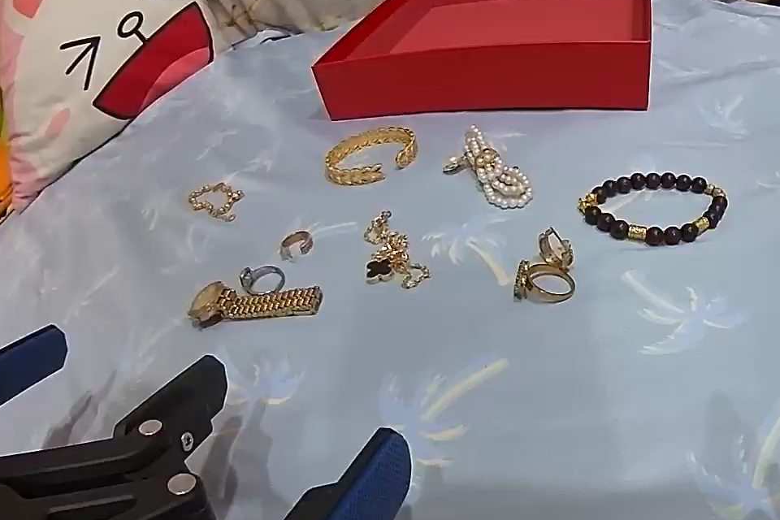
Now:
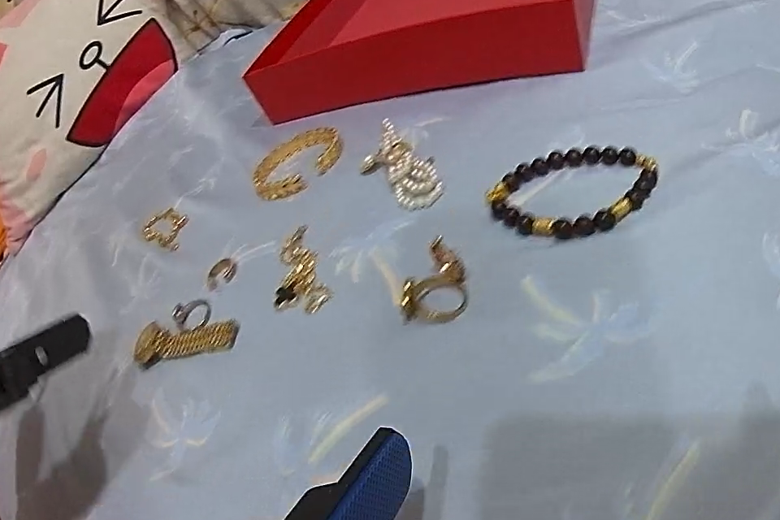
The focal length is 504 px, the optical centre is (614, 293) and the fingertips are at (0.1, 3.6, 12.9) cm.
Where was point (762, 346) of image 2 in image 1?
out of view
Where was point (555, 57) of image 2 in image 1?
[619, 94]
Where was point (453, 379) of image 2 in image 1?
[570, 349]
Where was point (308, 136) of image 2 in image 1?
[379, 132]
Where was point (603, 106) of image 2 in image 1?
[669, 141]
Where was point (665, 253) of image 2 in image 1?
[741, 262]
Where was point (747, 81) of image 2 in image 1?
out of view
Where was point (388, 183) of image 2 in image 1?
[477, 182]
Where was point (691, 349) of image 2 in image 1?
[775, 336]
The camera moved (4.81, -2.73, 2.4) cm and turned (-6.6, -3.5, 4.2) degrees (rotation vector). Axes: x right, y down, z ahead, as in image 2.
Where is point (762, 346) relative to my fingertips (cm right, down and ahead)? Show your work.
Match in image 1: out of view, so can't triangulate
Depth ≈ 15.6 cm
Right of the camera = (x - centre x) · depth / focal length = (762 - 614) · 15.6 / 504 = 4.6 cm
Down from the camera = (y - centre y) · depth / focal length = (346 - 293) · 15.6 / 504 = 1.6 cm
Offset = (right, down, depth) - fingertips = (4.6, 1.6, 15.6) - (0.1, 3.6, 12.9) = (4.5, -2.0, 2.7) cm
Between the fingers? no
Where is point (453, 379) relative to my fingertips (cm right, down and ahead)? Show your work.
Match in image 1: (570, 349)
Lens distortion: small
Corrected for the turn = (570, 349) rotated by (6.6, 3.5, -4.2) degrees = (603, 293)
Disparity in x = 603 - 453 = 150 px
Pixels from centre = 603 - 614 = -11 px
Depth = (focal length · move right - pixels from centre · move ahead) / disparity = (504 · 4.81 - (-11) · 2.4) / 150 = (2424.24 - (-26.4)) / 150 = 2450.64 / 150 = 16.3 cm
Right of the camera ≈ -5.4 cm
Down from the camera ≈ 2.9 cm
Offset = (right, down, depth) - fingertips = (-5.4, 2.9, 16.3) - (0.1, 3.6, 12.9) = (-5.5, -0.7, 3.4) cm
Between the fingers? no
